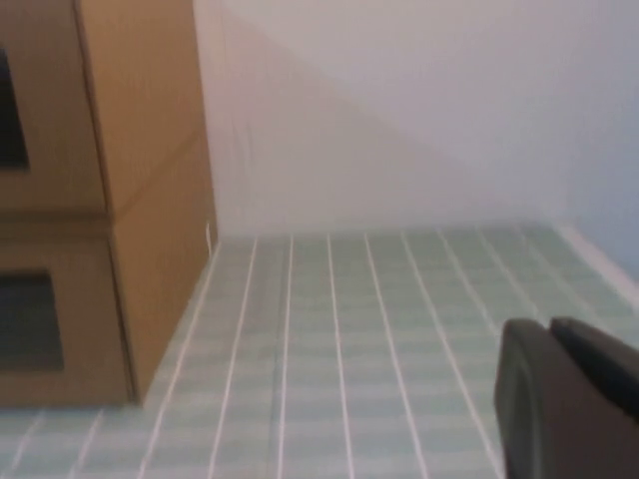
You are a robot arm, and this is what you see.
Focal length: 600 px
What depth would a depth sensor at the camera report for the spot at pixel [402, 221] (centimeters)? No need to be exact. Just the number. 80
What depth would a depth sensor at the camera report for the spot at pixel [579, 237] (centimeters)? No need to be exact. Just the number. 77
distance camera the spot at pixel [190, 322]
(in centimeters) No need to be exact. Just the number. 61
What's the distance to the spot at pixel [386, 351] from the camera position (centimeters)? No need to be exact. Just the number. 54
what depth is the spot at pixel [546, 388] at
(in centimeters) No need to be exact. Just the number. 8
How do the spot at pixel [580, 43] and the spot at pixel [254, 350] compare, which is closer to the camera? spot at pixel [254, 350]
